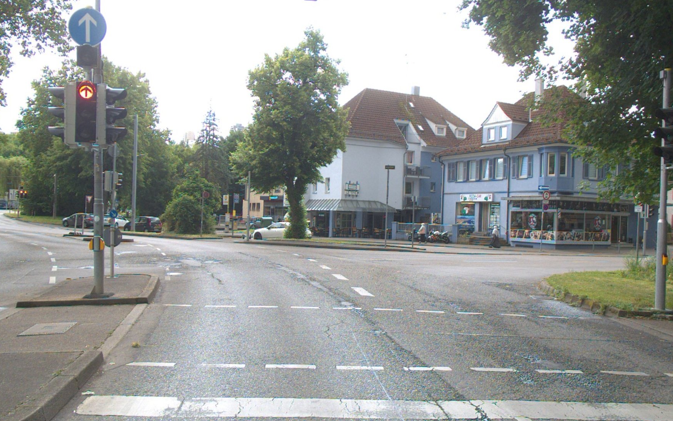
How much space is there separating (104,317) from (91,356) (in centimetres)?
303

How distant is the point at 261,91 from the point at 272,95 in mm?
1797

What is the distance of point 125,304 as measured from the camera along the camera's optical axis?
10.0 metres

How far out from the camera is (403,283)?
14.8 meters

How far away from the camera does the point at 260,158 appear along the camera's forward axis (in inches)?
1466

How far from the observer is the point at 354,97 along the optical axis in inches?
2527

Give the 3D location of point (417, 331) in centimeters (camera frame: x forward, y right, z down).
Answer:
(832, 109, 155)

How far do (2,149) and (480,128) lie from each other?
4096 cm

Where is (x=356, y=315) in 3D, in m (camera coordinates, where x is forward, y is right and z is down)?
(9.50, 0.30, 1.54)

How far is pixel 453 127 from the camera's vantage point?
6391cm

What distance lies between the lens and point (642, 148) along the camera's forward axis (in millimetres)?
14701

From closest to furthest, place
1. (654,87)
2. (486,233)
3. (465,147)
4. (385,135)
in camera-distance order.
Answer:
(654,87), (486,233), (465,147), (385,135)

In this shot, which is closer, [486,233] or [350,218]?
[486,233]

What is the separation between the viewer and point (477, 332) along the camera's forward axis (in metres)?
8.45

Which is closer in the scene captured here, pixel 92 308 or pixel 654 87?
pixel 92 308

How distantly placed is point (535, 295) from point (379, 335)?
696 cm

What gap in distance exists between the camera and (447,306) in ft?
35.9

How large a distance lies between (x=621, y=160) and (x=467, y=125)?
164 ft

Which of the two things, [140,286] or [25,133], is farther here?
[25,133]

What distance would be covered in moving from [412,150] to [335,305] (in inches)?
2004

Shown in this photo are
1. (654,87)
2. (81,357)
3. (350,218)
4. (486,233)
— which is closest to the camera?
(81,357)

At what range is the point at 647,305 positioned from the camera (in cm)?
1109

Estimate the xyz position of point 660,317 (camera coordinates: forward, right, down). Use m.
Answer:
(10.37, 5.45, 1.72)
